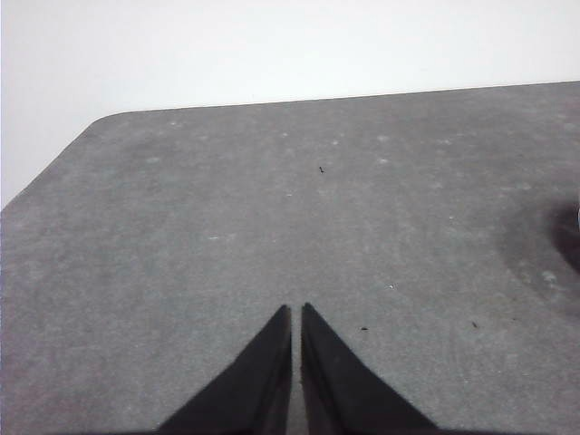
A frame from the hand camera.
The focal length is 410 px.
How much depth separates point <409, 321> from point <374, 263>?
5.3 cm.

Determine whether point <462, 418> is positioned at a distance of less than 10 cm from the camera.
Nope.

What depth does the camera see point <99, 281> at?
32.6 cm.

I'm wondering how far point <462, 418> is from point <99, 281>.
27.2 cm.

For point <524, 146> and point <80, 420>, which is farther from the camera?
Point <524, 146>.

